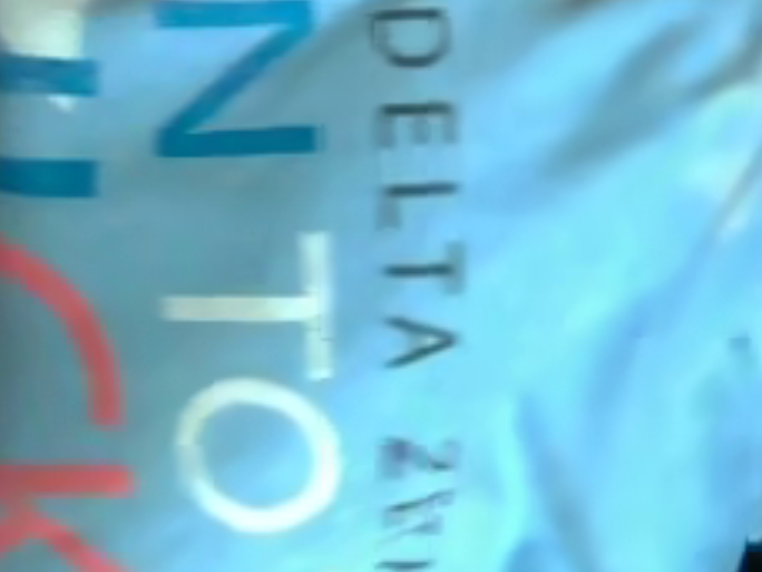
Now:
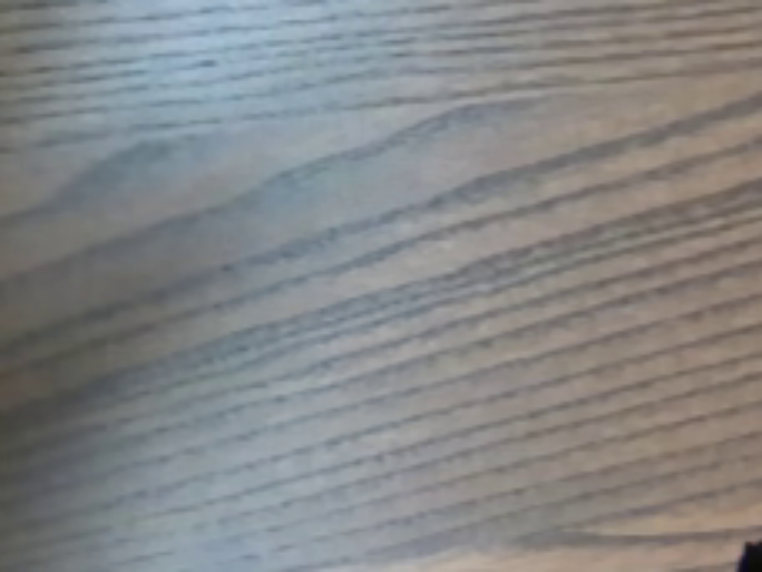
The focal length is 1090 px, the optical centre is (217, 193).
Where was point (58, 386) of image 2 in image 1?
out of view
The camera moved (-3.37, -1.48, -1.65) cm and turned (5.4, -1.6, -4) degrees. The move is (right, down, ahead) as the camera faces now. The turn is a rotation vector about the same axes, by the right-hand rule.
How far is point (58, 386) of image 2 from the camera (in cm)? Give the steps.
Match in image 1: out of view, so can't triangulate
Depth by eye ≈ 27.3 cm
